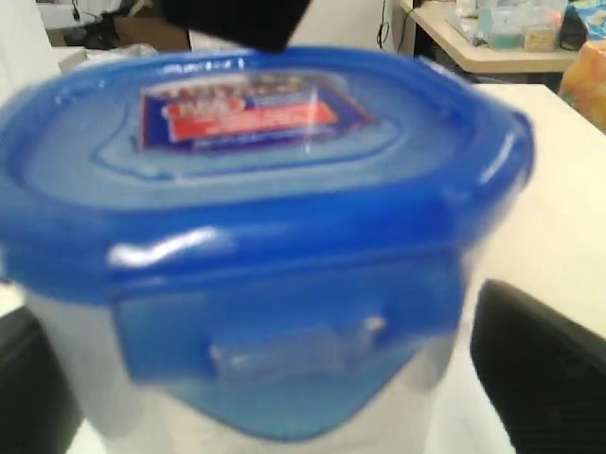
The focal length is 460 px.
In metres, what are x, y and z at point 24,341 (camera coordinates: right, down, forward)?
(-0.047, 0.023, 0.081)

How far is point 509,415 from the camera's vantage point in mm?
101

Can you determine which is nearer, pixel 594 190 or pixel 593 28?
pixel 594 190

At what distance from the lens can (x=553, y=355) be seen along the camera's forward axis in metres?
0.087

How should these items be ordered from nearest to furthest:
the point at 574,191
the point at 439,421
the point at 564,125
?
the point at 439,421, the point at 574,191, the point at 564,125

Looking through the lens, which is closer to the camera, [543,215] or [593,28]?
[543,215]

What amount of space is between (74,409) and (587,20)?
959 millimetres

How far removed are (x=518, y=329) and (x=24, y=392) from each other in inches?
3.72

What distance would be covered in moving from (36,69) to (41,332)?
67.7cm

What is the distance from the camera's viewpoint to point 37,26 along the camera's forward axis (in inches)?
25.74

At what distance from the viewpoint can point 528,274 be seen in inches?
11.23

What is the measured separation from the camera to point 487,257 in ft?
0.986

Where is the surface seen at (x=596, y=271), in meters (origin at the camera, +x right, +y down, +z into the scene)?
(0.179, 0.040, 0.286)

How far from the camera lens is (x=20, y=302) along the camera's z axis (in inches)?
10.94

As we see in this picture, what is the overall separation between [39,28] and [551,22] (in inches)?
33.99

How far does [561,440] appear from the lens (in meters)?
0.083

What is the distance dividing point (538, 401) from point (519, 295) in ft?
0.078

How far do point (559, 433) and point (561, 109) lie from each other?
51.7 centimetres

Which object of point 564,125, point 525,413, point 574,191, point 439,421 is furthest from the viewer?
point 564,125

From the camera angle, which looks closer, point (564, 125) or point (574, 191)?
point (574, 191)

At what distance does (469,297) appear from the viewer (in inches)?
10.55

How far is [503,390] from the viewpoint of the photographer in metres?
0.104

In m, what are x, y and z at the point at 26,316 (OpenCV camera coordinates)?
(-0.052, 0.021, 0.090)
